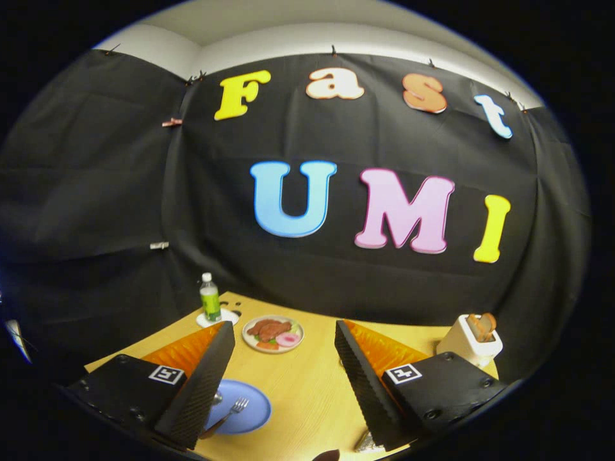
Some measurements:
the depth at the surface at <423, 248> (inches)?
28.0 inches
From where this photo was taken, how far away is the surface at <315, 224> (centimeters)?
80.1 centimeters
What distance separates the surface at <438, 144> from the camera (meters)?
0.638 meters
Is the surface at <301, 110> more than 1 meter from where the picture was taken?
no
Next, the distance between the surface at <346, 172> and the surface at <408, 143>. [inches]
11.3 inches
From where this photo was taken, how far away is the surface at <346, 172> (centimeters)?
74.6 centimeters
